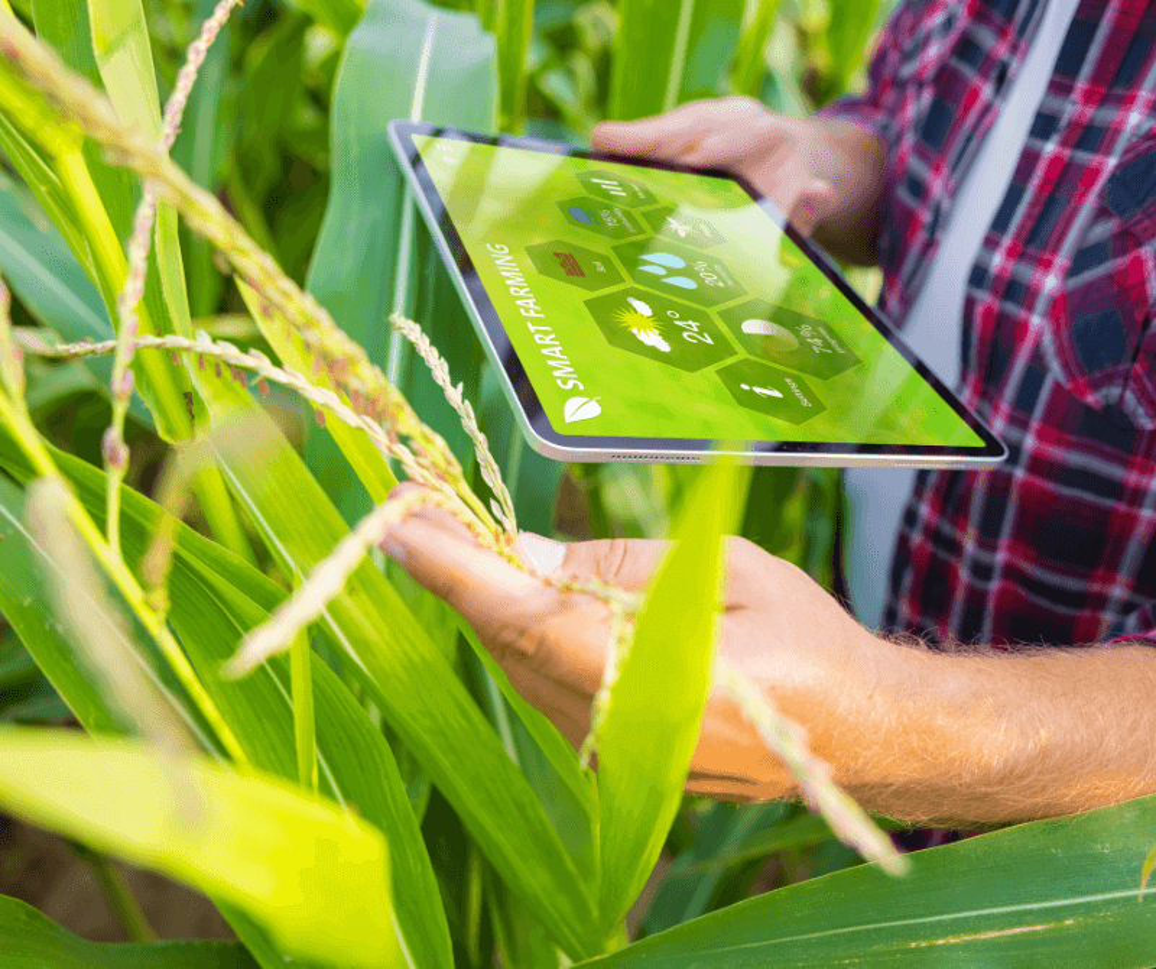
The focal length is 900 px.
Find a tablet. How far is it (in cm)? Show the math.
Location: (668, 313)
Opposite edges: (395, 148), (989, 464)
Size in pixels = sqrt((989 - 395)^2 + (464 - 148)^2) = 673 px
Physical size ≈ 27.5 cm
Depth = focal length * physical size / size in pixels = 900 * 27.5 / 673 = 36.8 cm
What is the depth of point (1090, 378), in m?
0.426
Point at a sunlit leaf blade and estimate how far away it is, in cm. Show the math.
Location: (412, 684)
Opposite edges: (217, 402), (594, 945)
Size in pixels = sqrt((594 - 217)^2 + (945 - 402)^2) = 661 px
Physical size ≈ 21.3 cm
Depth = focal length * physical size / size in pixels = 900 * 21.3 / 661 = 29.0 cm
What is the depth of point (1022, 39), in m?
0.500
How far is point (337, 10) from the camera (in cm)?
50.7
